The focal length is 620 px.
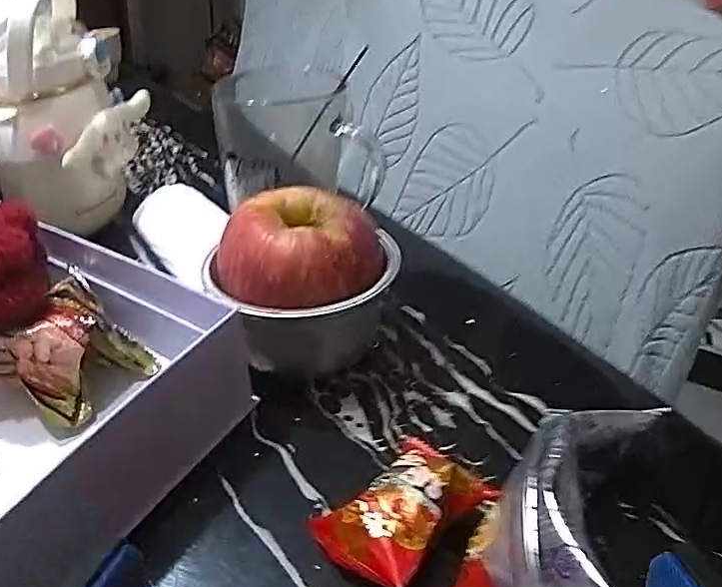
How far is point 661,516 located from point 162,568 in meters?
0.22

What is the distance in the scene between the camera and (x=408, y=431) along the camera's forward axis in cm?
28.2

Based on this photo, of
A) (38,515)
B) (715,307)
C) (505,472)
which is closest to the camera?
(38,515)

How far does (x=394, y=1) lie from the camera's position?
1.740 feet

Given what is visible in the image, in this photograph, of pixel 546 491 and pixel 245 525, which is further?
pixel 245 525

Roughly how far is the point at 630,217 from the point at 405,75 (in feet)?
0.81

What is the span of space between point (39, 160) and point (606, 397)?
38.3 cm

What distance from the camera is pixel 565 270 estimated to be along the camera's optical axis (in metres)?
0.45

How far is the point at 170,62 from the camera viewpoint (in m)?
3.34

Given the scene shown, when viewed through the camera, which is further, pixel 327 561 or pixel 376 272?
pixel 376 272

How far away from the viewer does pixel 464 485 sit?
0.736 ft

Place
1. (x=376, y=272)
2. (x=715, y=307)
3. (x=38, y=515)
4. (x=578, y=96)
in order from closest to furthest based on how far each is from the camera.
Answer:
1. (x=38, y=515)
2. (x=376, y=272)
3. (x=715, y=307)
4. (x=578, y=96)

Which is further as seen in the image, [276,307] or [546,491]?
[276,307]

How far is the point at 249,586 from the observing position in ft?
0.71

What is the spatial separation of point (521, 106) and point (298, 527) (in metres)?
0.38

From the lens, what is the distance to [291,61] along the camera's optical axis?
2.896 ft

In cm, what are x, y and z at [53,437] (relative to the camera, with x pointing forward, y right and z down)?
(26.9, -15.3, 6.7)

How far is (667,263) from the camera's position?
15.45 inches

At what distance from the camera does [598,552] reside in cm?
22.6

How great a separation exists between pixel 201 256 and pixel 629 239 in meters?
0.29

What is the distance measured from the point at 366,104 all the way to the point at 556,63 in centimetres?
18.8

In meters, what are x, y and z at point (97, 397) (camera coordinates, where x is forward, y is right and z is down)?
(0.289, -0.135, 0.050)

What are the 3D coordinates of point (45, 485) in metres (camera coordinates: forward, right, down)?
(0.187, -0.111, 0.064)
